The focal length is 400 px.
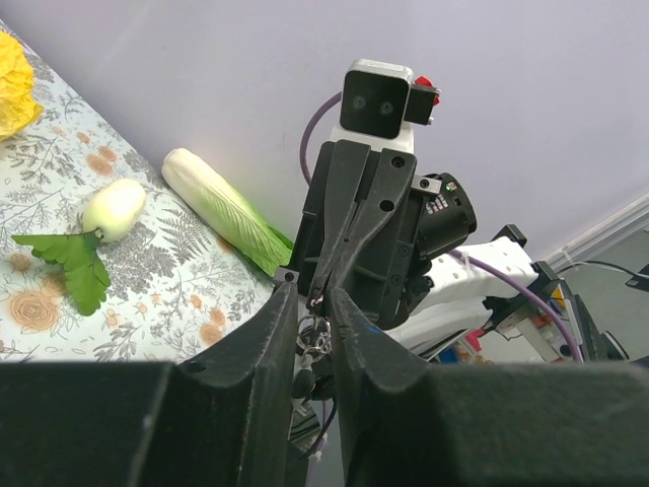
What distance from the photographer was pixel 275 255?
0.721m

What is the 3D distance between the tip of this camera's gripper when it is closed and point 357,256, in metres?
0.042

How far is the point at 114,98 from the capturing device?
27.17 inches

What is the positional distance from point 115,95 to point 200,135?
160mm

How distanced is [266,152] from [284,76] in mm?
131

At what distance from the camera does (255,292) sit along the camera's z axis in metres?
0.702

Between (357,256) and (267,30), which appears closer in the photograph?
(357,256)

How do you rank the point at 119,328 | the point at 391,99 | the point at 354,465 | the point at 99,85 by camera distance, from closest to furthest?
the point at 354,465 < the point at 391,99 < the point at 119,328 < the point at 99,85

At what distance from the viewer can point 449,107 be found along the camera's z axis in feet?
2.132

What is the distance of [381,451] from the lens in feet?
0.163

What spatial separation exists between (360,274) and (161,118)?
0.610m

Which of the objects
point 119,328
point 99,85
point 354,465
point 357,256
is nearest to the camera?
point 354,465

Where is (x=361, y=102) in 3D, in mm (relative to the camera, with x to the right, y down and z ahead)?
(29, -93, 255)

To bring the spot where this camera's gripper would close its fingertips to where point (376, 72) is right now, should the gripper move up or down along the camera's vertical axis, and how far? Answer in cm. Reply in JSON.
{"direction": "up", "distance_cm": 12.5}

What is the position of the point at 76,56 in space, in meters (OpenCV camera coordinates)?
(-0.408, -0.324, 0.667)

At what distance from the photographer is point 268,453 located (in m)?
0.066

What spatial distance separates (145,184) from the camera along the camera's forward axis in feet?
2.124

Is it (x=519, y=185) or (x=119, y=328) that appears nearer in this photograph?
(x=119, y=328)

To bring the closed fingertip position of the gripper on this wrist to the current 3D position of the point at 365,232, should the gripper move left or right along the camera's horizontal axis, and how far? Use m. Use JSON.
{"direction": "right", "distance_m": 0.026}

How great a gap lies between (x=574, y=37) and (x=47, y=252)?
0.749 meters

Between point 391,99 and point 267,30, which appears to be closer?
point 391,99

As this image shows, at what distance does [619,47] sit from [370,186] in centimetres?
60.5

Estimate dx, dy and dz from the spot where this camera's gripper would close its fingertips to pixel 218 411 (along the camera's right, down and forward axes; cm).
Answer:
(-1.0, 0.1, -10.4)

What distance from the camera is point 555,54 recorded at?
0.596 m

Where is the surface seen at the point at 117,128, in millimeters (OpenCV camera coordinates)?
(-358, -213, 709)

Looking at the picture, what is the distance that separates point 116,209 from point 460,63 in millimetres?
548

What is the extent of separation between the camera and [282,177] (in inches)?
28.57
